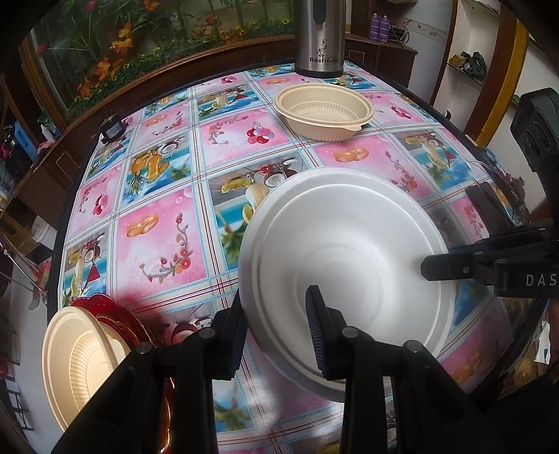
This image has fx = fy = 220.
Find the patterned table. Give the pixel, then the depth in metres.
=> (157, 244), 0.22 meters
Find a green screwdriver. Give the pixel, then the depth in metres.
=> This photo doesn't show any green screwdriver.
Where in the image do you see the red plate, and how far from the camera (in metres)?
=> (104, 307), 0.15 meters
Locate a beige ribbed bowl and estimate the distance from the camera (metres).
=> (322, 111), 0.31 meters
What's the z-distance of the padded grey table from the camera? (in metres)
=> I can't find the padded grey table in this picture.
